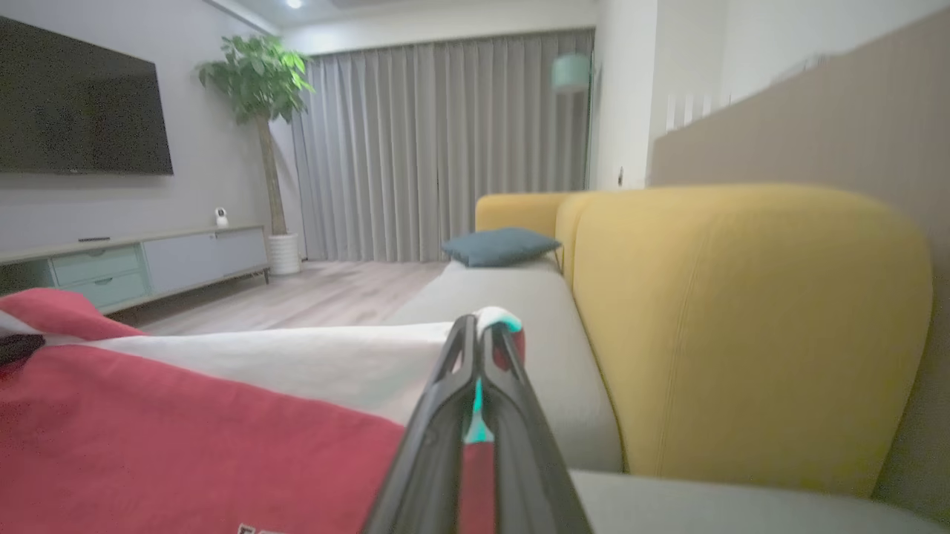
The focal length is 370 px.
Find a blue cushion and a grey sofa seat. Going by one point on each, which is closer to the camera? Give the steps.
Blue cushion: pixel (502, 247), depth ~ 169.7 cm
Grey sofa seat: pixel (529, 291), depth ~ 123.7 cm
Comparison: 123.7 < 169.7
Closer: grey sofa seat
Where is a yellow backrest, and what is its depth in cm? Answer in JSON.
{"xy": [753, 284], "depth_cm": 40.8}
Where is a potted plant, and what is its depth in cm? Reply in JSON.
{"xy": [258, 73], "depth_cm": 285.4}
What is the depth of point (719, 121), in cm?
94.7
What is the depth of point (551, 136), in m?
3.44
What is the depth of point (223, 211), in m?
2.86
